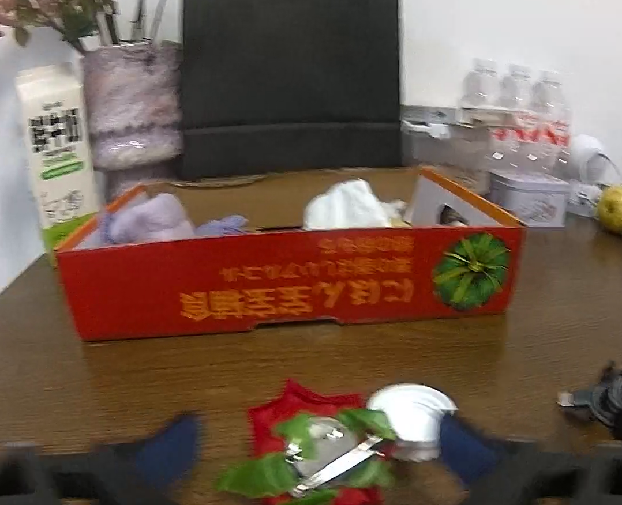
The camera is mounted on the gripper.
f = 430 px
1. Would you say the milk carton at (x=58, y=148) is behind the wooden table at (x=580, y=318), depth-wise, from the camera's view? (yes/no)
yes
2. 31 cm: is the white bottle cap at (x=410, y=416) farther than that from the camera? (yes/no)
no
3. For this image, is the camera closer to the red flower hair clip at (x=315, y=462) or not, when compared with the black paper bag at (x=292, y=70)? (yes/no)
yes
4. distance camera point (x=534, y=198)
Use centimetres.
Close to 50.5 cm.
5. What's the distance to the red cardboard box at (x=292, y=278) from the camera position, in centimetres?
About 27.2 cm.
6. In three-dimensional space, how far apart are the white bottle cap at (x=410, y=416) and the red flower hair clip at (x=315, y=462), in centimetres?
6.1 cm or so.
